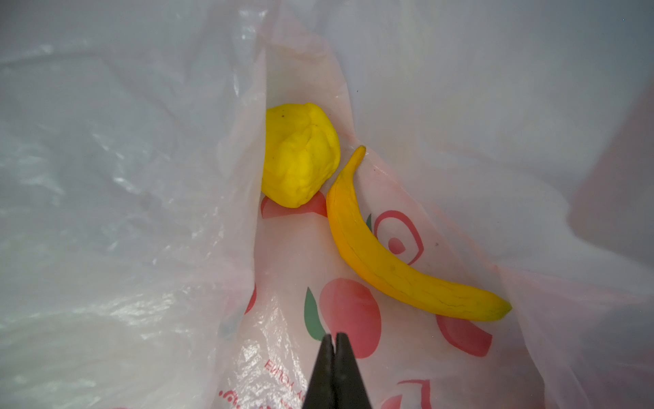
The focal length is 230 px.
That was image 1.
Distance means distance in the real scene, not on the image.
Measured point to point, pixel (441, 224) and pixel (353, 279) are ten centimetres apart.
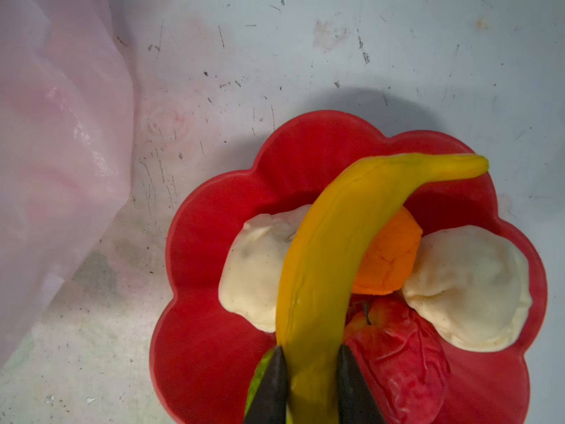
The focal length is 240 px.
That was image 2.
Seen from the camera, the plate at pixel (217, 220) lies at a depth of seventeen centimetres.
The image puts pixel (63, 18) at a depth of twenty-two centimetres.
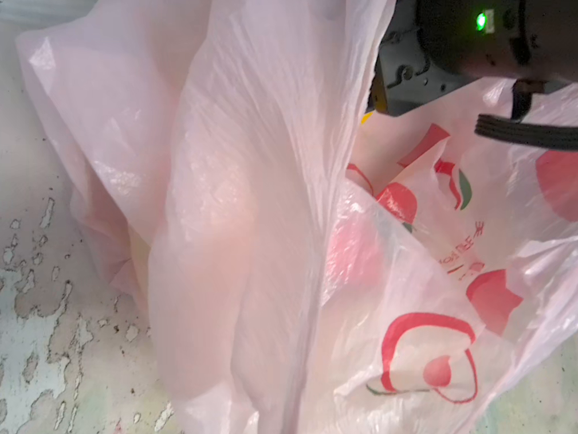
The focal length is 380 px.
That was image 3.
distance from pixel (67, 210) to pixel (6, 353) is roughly eight centimetres
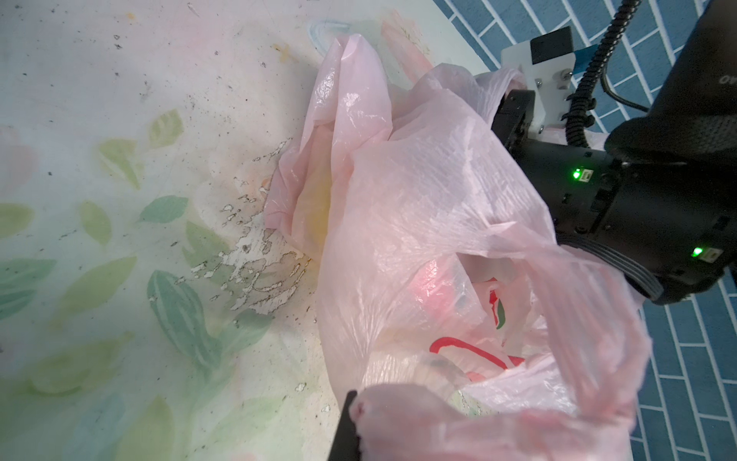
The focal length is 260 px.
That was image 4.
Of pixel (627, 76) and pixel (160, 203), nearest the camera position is pixel (160, 203).
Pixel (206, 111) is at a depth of twenty centimetres.
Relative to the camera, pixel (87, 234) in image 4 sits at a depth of fifteen centimetres.
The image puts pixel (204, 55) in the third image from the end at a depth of twenty-one centimetres.
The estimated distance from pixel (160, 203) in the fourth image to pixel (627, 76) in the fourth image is eighty-three centimetres.
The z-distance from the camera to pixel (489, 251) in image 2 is twelve centimetres.
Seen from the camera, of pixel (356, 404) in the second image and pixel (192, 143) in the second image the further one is pixel (192, 143) in the second image.
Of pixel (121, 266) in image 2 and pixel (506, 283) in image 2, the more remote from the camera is pixel (121, 266) in image 2.
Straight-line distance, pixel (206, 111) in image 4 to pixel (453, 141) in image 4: eighteen centimetres.
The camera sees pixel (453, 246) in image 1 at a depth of twenty-two centimetres.
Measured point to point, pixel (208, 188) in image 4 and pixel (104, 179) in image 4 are five centimetres apart.
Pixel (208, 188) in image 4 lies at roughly eighteen centimetres from the camera.
